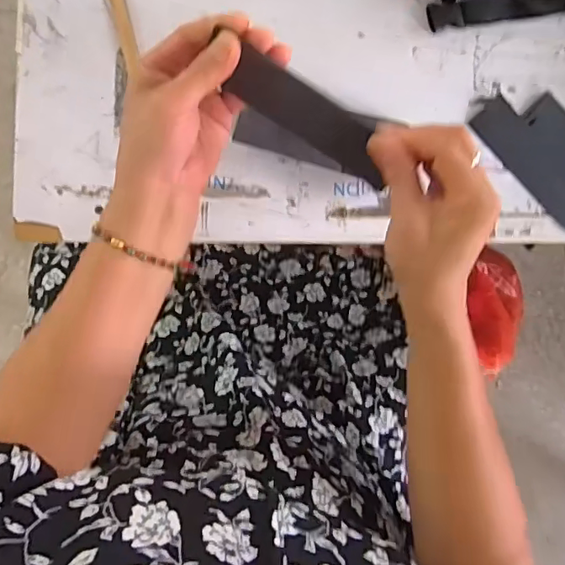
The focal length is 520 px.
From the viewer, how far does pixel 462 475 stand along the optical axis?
359 mm

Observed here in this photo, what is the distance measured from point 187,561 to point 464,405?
0.650 feet

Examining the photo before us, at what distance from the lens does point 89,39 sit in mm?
455

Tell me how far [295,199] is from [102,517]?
301 mm

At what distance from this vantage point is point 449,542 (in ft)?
1.192

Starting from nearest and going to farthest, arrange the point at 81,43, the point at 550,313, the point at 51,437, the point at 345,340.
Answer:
the point at 51,437 → the point at 81,43 → the point at 345,340 → the point at 550,313

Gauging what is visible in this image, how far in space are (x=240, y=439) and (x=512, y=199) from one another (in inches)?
13.39

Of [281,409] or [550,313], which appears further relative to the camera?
[550,313]

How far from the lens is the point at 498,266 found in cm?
122.8

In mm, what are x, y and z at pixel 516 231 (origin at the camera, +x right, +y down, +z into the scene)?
(233, -51, 505)

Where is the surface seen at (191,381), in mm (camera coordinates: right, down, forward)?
(-86, 92, 510)

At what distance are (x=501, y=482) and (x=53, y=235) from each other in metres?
0.409

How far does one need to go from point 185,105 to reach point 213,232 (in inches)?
6.73

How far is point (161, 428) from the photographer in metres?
0.433

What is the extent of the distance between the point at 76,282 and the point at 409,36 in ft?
1.245

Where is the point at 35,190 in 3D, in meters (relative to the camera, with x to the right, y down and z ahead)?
(-0.217, -0.082, 0.460)

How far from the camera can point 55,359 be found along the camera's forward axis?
0.361 m

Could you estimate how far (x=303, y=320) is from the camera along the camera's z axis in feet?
2.410

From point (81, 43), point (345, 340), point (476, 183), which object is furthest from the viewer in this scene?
point (345, 340)

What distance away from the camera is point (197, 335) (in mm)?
565

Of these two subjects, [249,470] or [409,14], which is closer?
[249,470]

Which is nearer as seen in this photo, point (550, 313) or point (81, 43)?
point (81, 43)

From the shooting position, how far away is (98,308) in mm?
353
